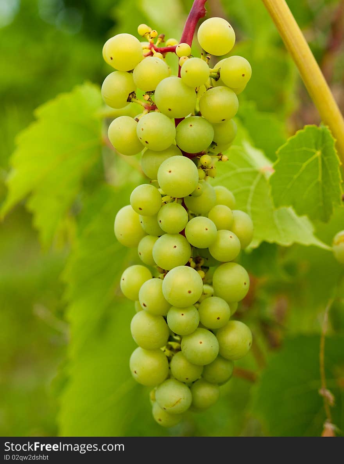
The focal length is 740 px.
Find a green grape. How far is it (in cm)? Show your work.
Location: (182, 287)
Edge pixels: (175, 305), (189, 267)
Size in pixels = sqrt((189 - 175)^2 + (305 - 267)^2) = 40 px
Physical size ≈ 1.5 cm
Distance = focal length * physical size / size in pixels = 740 * 1.5 / 40 = 27.8 cm
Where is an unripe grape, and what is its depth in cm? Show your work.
Location: (234, 340)
Edge pixels: (230, 359), (237, 320)
Size in pixels = sqrt((237 - 230)^2 + (359 - 320)^2) = 40 px
Physical size ≈ 1.6 cm
Distance = focal length * physical size / size in pixels = 740 * 1.6 / 40 = 29.6 cm
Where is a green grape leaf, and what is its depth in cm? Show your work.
Location: (260, 201)
Edge pixels: (227, 151), (322, 247)
Size in pixels = sqrt((322 - 227)^2 + (247 - 151)^2) = 135 px
Physical size ≈ 6.6 cm
Distance = focal length * physical size / size in pixels = 740 * 6.6 / 135 = 36.2 cm
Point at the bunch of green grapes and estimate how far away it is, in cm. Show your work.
Location: (180, 215)
Edge pixels: (174, 40), (180, 418)
Size in pixels = sqrt((180 - 174)^2 + (418 - 40)^2) = 378 px
Physical size ≈ 14.6 cm
Distance = focal length * physical size / size in pixels = 740 * 14.6 / 378 = 28.6 cm
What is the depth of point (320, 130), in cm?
31.3
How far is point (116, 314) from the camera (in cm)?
45.1
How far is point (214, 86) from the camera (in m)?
0.287
